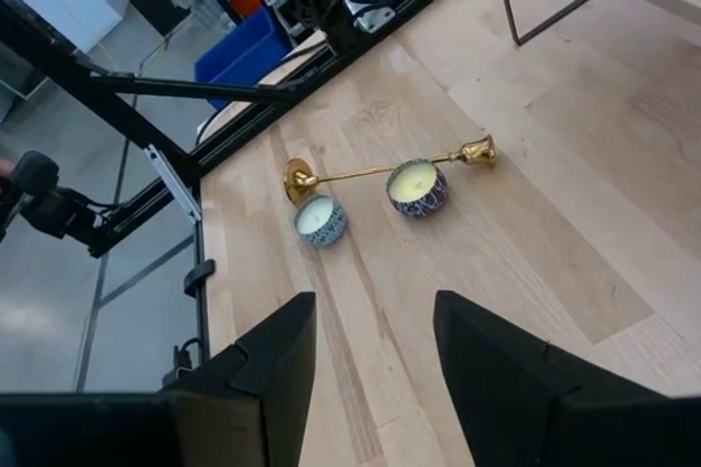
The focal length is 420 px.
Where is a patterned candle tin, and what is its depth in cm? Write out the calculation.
Position in the image: (423, 206)
Edge pixels: (390, 202), (443, 175)
Span in pixels = √((443 − 390)² + (202 − 175)²) = 59 px
Actual span ≈ 6.1 cm
Distance from the camera = focal length × actual span ÷ span in pixels = 420 × 6.1 ÷ 59 = 43.4 cm
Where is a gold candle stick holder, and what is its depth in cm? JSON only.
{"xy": [478, 153], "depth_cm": 42.9}
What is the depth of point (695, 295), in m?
0.291
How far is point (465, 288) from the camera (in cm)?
38.7
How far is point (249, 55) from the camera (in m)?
2.120
